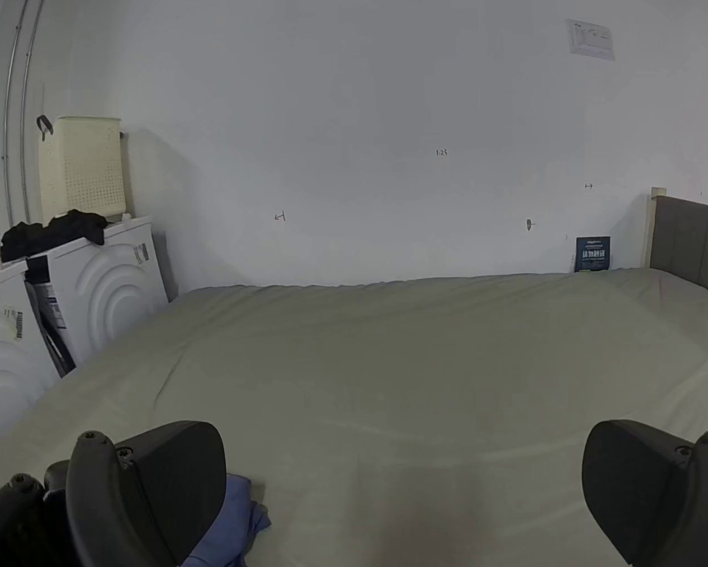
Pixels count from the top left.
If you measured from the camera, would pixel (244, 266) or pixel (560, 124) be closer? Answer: pixel (560, 124)
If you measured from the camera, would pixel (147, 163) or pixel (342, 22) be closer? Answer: pixel (342, 22)
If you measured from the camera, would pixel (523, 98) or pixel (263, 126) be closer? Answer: pixel (523, 98)
